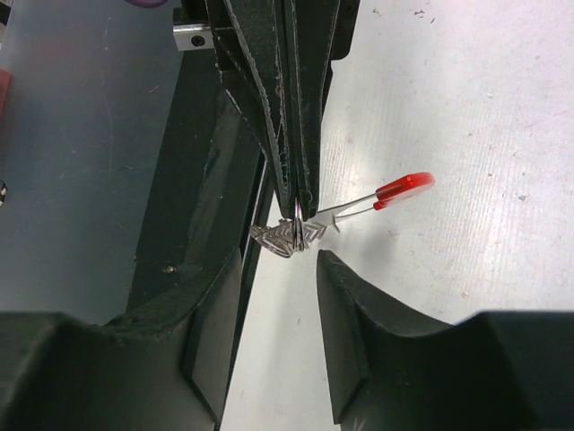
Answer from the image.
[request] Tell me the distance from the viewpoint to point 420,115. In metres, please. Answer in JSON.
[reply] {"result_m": 0.329}
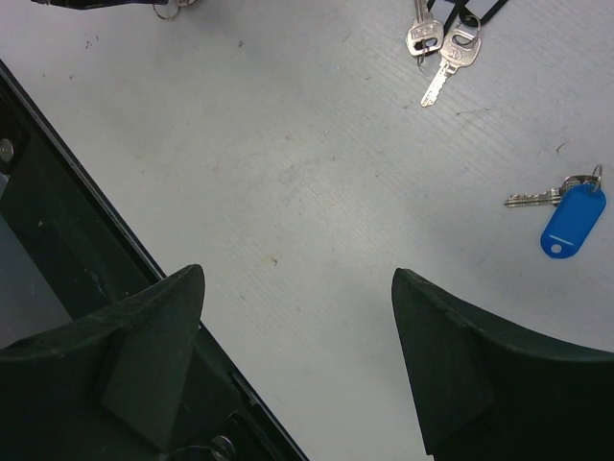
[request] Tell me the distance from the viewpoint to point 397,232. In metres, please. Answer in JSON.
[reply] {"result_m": 0.283}
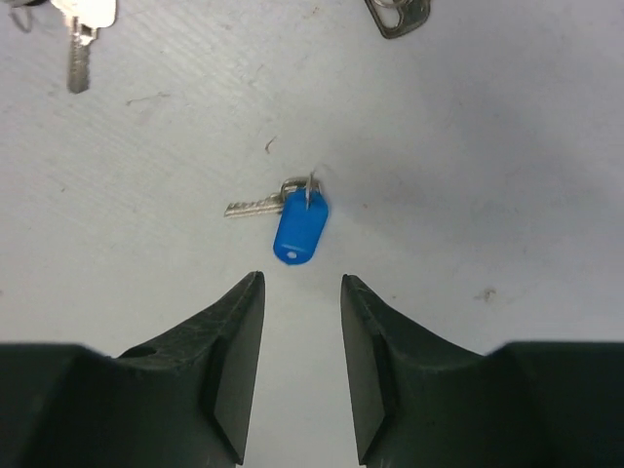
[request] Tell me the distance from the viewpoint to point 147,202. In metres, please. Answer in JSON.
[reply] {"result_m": 0.203}
